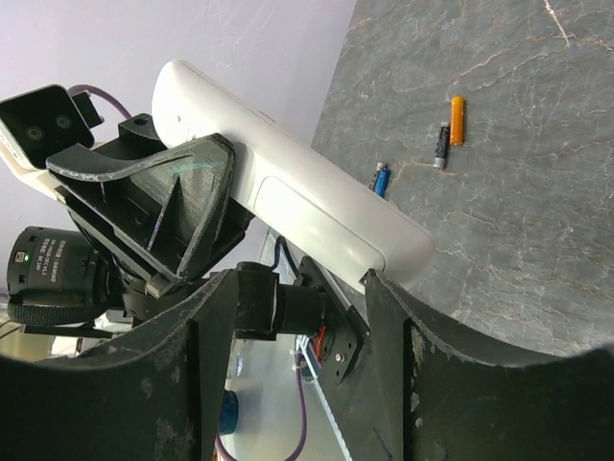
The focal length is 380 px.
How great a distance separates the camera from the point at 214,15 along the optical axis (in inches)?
22.76

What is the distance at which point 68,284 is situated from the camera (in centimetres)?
25.2

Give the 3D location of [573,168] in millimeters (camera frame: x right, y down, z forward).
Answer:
(169, -39, 233)

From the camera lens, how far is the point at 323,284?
495 millimetres

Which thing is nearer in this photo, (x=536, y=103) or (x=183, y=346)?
(x=183, y=346)

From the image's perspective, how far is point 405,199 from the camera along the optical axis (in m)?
0.38

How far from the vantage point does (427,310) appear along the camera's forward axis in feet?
0.33

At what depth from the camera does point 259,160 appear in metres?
0.15

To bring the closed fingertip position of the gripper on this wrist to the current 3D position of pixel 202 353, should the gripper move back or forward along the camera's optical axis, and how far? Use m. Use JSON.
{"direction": "back", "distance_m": 0.054}

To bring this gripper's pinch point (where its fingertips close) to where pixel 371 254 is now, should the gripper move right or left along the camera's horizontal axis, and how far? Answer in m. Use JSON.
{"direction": "right", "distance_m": 0.028}

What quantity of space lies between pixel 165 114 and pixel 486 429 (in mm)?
161

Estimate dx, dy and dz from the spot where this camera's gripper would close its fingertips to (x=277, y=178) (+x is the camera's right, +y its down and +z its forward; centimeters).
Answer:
(-0.9, -3.9, 0.2)

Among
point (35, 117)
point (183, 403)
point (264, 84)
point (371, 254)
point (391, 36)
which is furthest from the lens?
point (264, 84)

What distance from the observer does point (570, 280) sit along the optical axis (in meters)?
0.22

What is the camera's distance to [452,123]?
1.068ft

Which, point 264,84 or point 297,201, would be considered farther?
point 264,84

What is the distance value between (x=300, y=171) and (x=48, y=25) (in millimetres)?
592

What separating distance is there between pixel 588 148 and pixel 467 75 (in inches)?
5.44

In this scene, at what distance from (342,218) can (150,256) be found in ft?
0.35

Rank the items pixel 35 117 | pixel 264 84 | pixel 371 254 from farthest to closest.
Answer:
1. pixel 264 84
2. pixel 35 117
3. pixel 371 254

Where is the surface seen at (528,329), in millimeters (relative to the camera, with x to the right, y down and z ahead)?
(146, 64, 243)

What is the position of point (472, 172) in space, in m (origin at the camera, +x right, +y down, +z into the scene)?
(0.138, -0.048, 0.308)

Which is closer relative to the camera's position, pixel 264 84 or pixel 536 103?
pixel 536 103

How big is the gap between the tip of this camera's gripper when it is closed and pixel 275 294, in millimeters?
302

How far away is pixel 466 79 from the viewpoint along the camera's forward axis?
330 mm

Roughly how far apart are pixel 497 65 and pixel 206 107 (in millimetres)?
260

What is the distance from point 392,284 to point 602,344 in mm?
164
